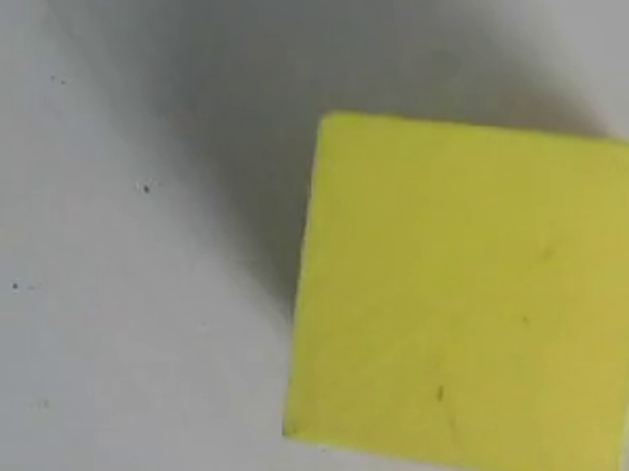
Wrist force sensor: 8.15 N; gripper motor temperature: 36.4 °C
- Tell me how far into the scene point column 200, row 341 sits, measured from the camera. In centimetres, please.
- 25.3 cm.
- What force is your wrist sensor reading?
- 8.15 N
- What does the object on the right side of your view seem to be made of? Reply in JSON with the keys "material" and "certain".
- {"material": "possibly painted wood, foam or plastic", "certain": false}
- how far away is the yellow cube @ column 465, row 299 from the camera in this shot
In centimetres, please.
- 17.5 cm.
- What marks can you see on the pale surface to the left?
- There are a few small dark specks scattered on it.
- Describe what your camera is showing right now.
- A yellow block with a few faint marks sits on a pale grey surface, casting a soft shadow to its upper left.
